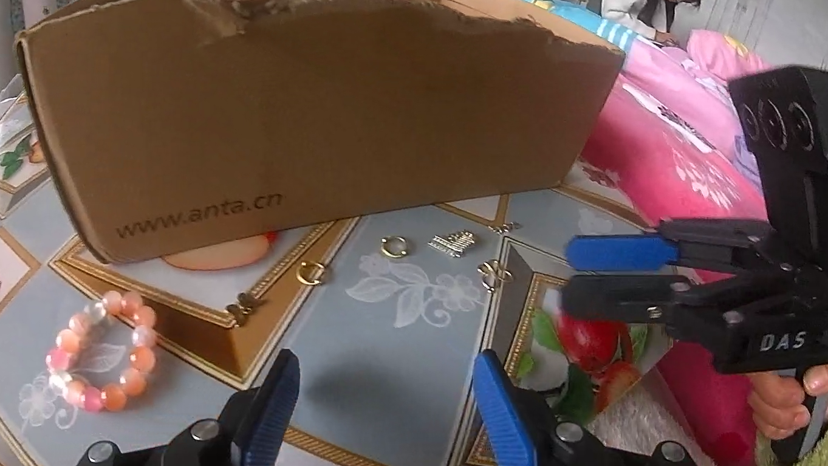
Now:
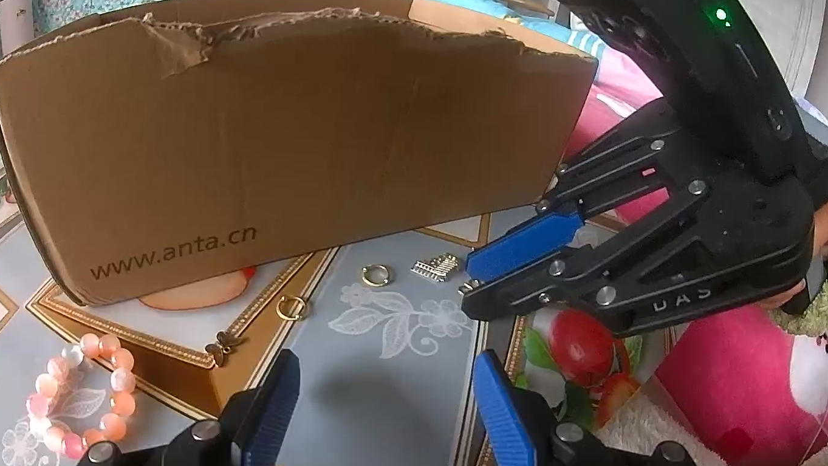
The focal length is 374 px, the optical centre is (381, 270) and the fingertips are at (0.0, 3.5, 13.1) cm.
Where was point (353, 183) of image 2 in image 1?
[379, 158]
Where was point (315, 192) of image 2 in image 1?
[342, 164]
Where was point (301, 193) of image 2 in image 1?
[328, 165]
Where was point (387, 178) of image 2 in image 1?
[412, 156]
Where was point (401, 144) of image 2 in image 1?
[427, 124]
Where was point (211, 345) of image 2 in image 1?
[232, 305]
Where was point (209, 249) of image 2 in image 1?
[234, 212]
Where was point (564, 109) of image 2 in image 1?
[588, 98]
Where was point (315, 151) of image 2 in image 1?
[345, 126]
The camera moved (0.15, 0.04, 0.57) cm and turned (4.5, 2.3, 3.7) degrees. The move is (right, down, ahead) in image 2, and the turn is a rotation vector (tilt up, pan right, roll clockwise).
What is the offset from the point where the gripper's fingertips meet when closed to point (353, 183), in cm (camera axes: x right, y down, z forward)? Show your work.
Match in image 1: (379, 158)
Lens distortion: small
Without the rotation = (379, 158) rotated by (-4.5, -2.3, -3.7) degrees = (358, 190)
Disparity in y = 190 - 183 = 7 px, too small to triangulate
Depth ≈ 15.7 cm
Right of the camera = (x - centre x) × depth / focal length = (353 - 381) × 15.7 / 374 = -1.2 cm
Down from the camera = (y - centre y) × depth / focal length = (183 - 270) × 15.7 / 374 = -3.7 cm
From the fingertips = (right, down, depth) - fingertips = (-1.2, -3.7, 15.7) - (0.0, 3.5, 13.1) = (-1.2, -7.2, 2.6) cm
Would closing now pinch that exact spot? no
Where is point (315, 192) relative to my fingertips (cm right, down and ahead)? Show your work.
Match in image 1: (342, 164)
Lens distortion: small
Without the rotation = (342, 164) rotated by (-4.5, -2.3, -3.7) degrees = (322, 198)
Disparity in x = 322 - 315 = 7 px, too small to triangulate
Depth ≈ 15.0 cm
Right of the camera = (x - centre x) × depth / focal length = (315 - 381) × 15.0 / 374 = -2.6 cm
Down from the camera = (y - centre y) × depth / focal length = (192 - 270) × 15.0 / 374 = -3.1 cm
From the fingertips = (right, down, depth) - fingertips = (-2.6, -3.1, 15.0) - (0.0, 3.5, 13.1) = (-2.6, -6.6, 1.9) cm
Would closing now pinch that exact spot? no
